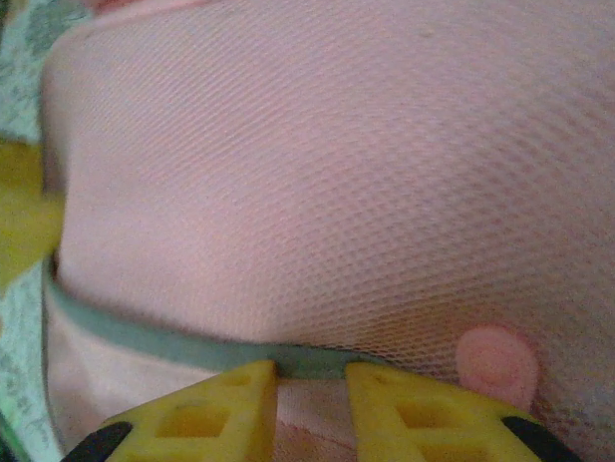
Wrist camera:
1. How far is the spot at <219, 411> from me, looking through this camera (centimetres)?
I'd say 7.0 centimetres.
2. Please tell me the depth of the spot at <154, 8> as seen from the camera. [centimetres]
Maybe 11.6 centimetres.
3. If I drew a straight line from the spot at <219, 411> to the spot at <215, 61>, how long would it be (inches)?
Just about 3.3 inches.
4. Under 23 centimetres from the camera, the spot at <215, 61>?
Yep
